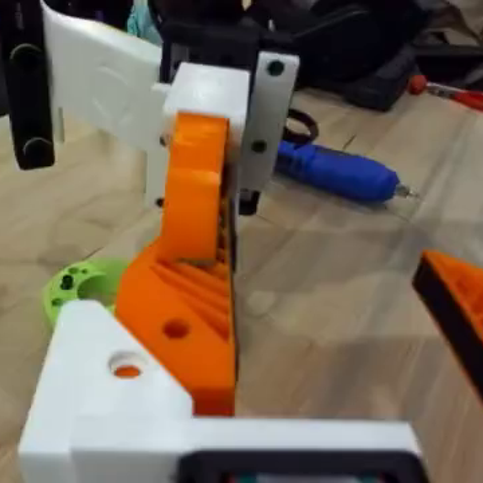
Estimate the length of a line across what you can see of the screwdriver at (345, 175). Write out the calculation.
True size ≈ 4.4 cm
Opposite edges: (341, 194), (351, 155)
Apparent size = √((351 - 341)² + (194 - 155)²) = 40 px
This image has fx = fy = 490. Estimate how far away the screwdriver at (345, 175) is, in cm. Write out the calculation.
Distance from the camera = focal length × true size / apparent size = 490 × 4.4 / 40 = 53.9 cm
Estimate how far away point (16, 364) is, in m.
0.354
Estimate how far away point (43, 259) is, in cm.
44.9
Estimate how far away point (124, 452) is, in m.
0.087
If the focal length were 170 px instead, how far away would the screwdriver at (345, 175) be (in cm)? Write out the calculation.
Distance from the camera = focal length × true size / apparent size = 170 × 4.4 / 40 = 18.7 cm
